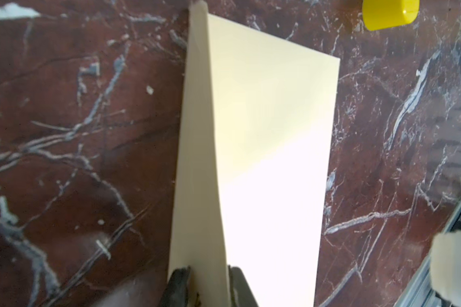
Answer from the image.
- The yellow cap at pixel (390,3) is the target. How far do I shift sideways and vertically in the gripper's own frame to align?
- 11.7 centimeters right, 7.6 centimeters up
